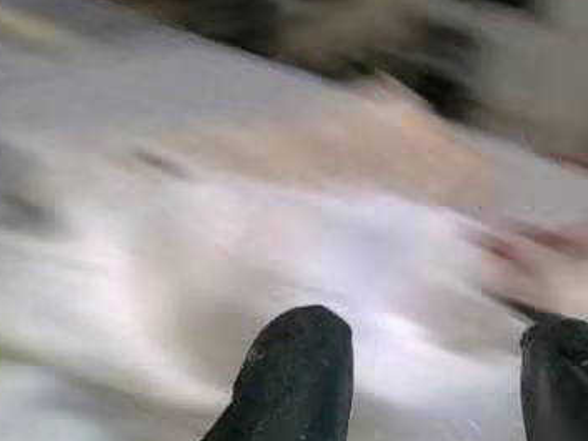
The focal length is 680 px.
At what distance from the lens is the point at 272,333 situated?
0.293 feet

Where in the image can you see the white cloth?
(260,272)

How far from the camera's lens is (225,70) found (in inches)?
33.96

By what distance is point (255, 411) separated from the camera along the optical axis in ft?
0.228

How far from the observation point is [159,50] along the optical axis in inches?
34.84

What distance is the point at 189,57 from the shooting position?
2.879ft

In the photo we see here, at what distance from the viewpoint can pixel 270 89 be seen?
84.2 cm
